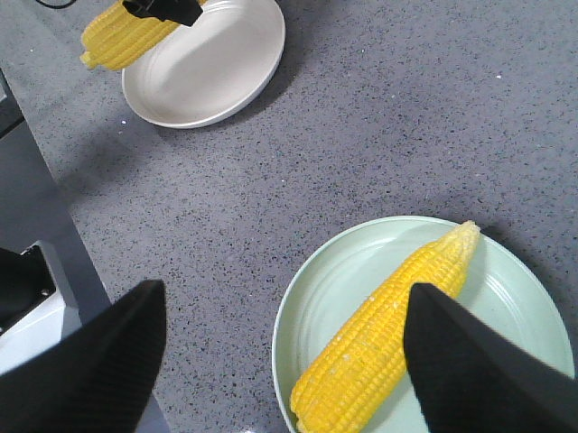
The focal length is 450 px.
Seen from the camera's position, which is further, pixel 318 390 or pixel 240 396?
pixel 240 396

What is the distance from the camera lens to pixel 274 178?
1.369ft

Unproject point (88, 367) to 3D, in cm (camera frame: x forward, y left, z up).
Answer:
(8.0, 3.6, -2.9)

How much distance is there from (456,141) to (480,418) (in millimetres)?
328

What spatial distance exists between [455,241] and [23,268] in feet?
1.545

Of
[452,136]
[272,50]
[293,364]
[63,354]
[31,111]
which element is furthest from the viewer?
[31,111]

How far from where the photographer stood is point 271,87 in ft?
1.528

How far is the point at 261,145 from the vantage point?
43.8cm

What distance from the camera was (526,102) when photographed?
0.378m

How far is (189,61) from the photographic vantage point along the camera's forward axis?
1.681ft

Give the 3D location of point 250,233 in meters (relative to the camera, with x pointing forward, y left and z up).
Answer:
(0.399, 0.036, -0.027)

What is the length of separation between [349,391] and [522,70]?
30.5 centimetres

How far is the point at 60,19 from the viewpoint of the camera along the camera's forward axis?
0.636 meters

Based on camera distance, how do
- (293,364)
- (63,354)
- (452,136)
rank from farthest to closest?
(452,136), (293,364), (63,354)

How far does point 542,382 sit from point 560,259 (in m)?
0.284

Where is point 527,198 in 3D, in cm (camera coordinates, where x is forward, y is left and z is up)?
(34.2, -17.9, 0.4)

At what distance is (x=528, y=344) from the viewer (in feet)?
0.954

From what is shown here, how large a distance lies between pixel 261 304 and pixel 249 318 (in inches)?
0.58

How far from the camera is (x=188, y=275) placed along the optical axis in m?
0.398

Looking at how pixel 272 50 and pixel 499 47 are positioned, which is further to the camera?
pixel 272 50

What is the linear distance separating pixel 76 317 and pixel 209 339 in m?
0.250

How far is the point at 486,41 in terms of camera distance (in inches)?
16.39

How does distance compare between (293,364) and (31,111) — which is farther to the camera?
(31,111)
